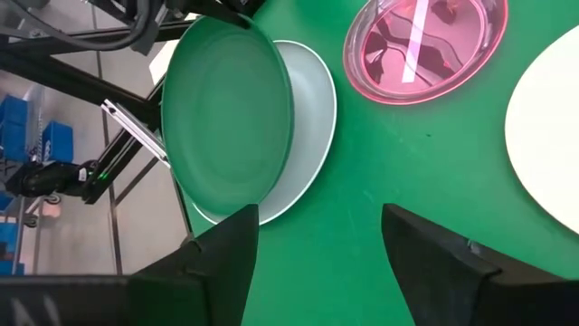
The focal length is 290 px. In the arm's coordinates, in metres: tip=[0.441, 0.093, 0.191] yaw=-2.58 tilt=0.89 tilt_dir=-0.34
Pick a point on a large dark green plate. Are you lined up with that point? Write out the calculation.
Large dark green plate: pixel (227, 109)
Going straight down, the gripper lands at: (436, 237)
Error right in the image: about -0.214 m
Error up in the image: about 0.164 m
Image right, in the arm's axes = (cos(yaw), sin(yaw)) = (cos(-2.58), sin(-2.58)) = (-0.846, -0.533)
Image up, in the arm's axes = (-sin(yaw), cos(yaw)) = (0.533, -0.846)
Move = error right * image right + error up * image up = -0.214 * (-0.846, -0.533) + 0.164 * (0.533, -0.846) = (0.268, -0.025) m
New position = tip + move = (0.441, 0.093) + (0.268, -0.025) = (0.709, 0.068) m
Length of the move = sqrt(0.268^2 + (-0.025)^2) = 0.269 m
Lined up (within 0.02 m)? 0.269 >= 0.02, so no
